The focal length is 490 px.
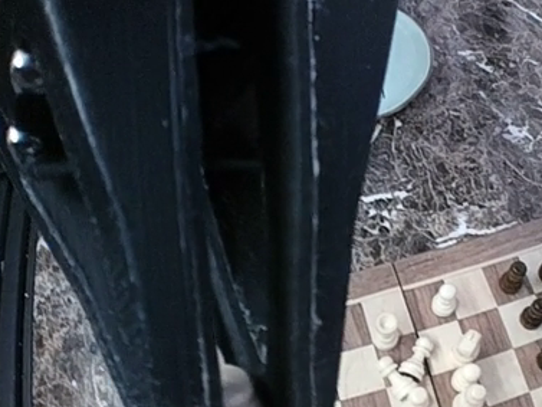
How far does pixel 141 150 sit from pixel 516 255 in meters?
0.327

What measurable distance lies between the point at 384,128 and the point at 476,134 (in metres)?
0.084

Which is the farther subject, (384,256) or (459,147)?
(459,147)

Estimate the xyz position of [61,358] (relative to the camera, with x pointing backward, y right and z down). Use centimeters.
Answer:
(-36.4, -17.1, 12.6)

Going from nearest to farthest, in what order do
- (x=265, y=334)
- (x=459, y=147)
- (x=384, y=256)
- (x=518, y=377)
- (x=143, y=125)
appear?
(x=143, y=125)
(x=265, y=334)
(x=518, y=377)
(x=384, y=256)
(x=459, y=147)

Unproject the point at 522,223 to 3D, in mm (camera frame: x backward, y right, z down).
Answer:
(-357, 200, 15)

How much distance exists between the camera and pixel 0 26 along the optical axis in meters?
0.064

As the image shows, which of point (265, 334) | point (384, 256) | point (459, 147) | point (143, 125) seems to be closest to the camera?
point (143, 125)

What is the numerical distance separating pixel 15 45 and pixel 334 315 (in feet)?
0.194

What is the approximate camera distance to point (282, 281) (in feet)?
0.212

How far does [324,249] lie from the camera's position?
0.064 meters

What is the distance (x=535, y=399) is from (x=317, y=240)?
0.279 metres

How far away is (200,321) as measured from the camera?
55 millimetres

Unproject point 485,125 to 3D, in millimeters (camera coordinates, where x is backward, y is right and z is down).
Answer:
(-418, 195, -71)

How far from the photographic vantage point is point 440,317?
0.305m

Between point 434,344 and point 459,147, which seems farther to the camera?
point 459,147

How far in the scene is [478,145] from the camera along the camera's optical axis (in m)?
0.407

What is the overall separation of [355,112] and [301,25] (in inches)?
0.56

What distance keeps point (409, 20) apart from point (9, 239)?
466 millimetres

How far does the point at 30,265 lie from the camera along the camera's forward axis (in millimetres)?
423

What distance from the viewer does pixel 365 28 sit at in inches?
2.73

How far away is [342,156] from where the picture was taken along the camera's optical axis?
6.5 cm

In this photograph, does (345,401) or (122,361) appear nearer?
(122,361)
